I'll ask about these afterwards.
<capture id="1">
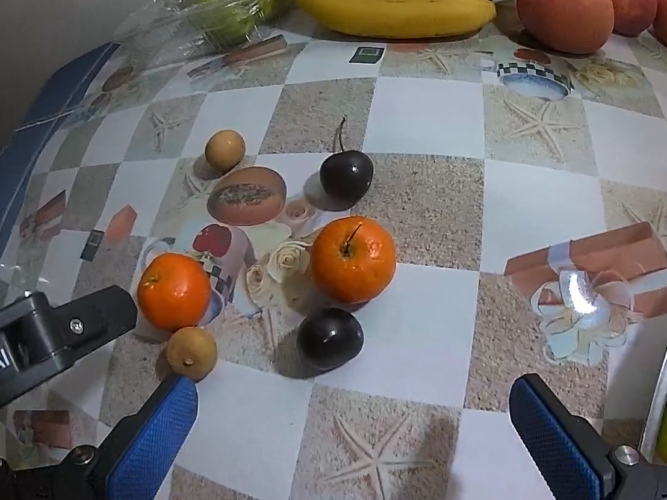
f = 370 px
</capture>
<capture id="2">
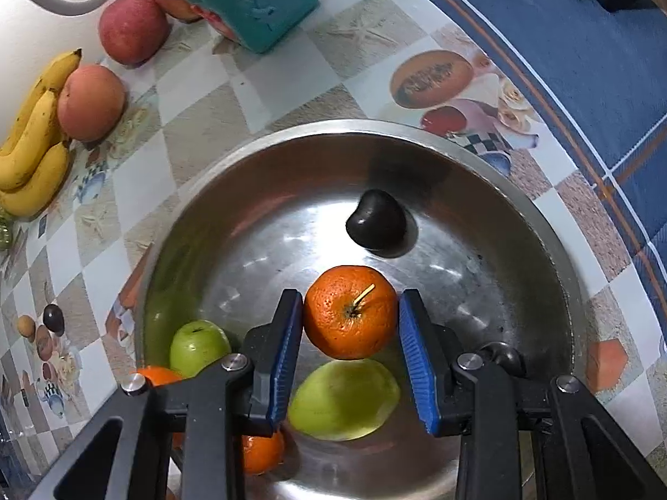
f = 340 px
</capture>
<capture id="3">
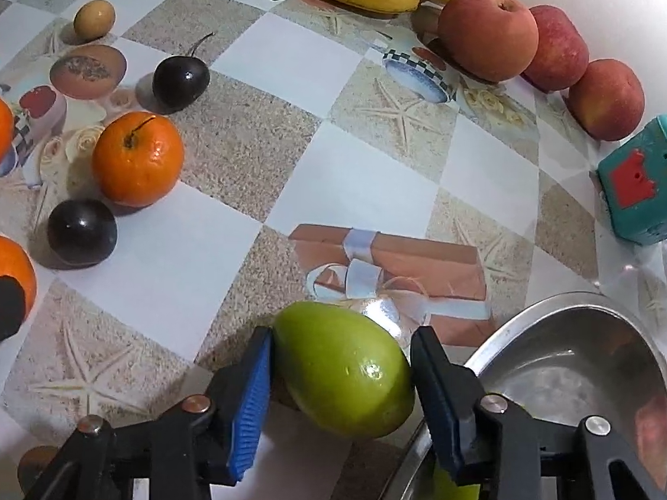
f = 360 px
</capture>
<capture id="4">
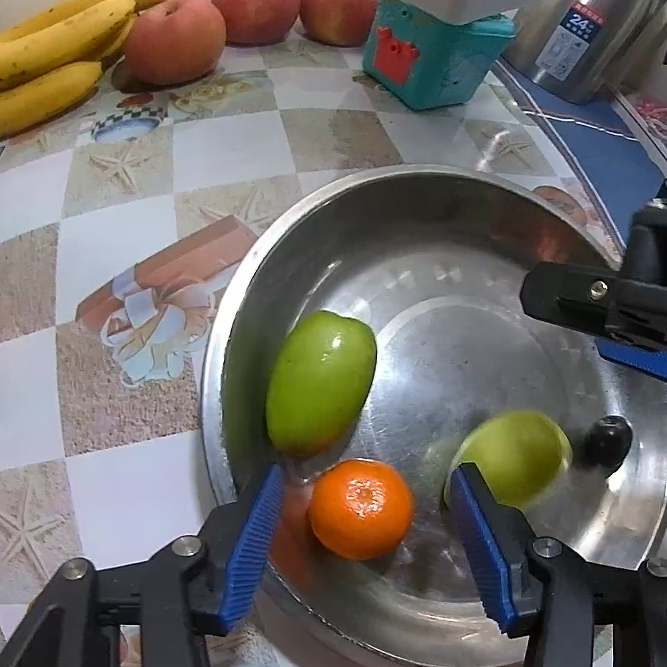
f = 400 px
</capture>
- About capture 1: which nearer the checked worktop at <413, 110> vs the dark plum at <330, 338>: the dark plum
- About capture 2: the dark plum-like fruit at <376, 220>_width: 2.7 cm
